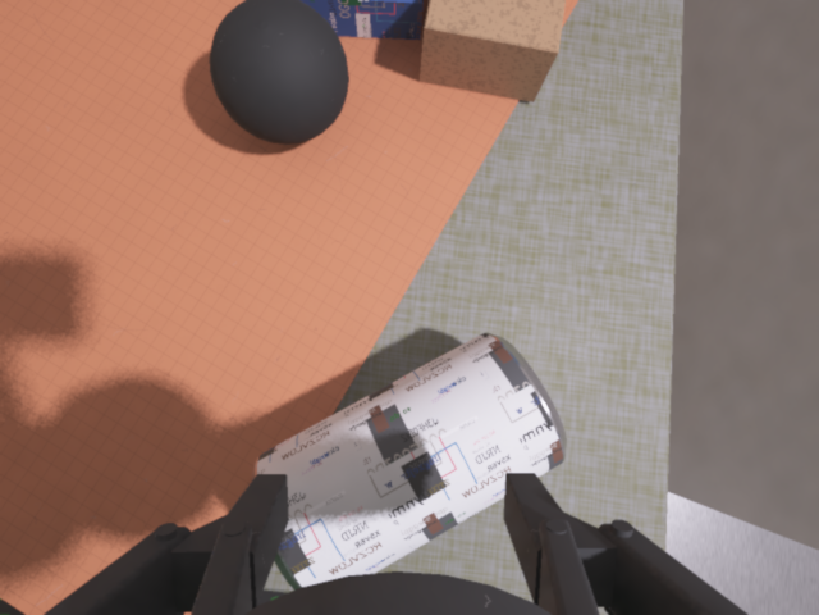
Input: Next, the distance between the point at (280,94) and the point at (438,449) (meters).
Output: 0.167
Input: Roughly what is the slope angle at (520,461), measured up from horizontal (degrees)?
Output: 33
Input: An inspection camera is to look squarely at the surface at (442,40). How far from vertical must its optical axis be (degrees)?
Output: 90
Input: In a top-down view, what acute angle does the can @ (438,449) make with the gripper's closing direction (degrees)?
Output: 28
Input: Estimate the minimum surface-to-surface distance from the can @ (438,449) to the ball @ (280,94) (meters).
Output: 0.127
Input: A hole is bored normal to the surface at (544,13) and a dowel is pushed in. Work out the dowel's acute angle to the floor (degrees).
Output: 90
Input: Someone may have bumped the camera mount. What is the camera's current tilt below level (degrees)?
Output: 81
